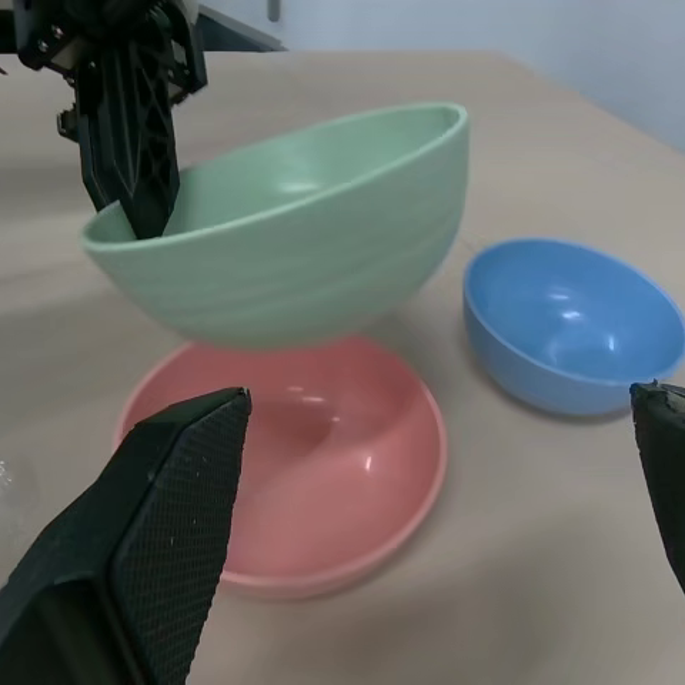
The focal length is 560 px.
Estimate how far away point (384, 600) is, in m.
0.238
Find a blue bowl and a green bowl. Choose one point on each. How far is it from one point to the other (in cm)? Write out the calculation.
Blue bowl: at (570, 327), depth: about 37.0 cm
Green bowl: at (306, 231), depth: about 14.7 cm
Offset in the image plane: about 14.2 cm
Depth offset = 37.0 - 14.7 = 22.3 cm
Straight-line distance = sqrt(offset in the image plane^2 + depth offset^2) = sqrt(14.2^2 + 22.3^2) = 26.4 cm
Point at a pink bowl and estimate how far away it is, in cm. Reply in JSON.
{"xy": [344, 464], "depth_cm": 27.3}
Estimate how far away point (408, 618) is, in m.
0.233
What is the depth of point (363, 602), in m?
0.237
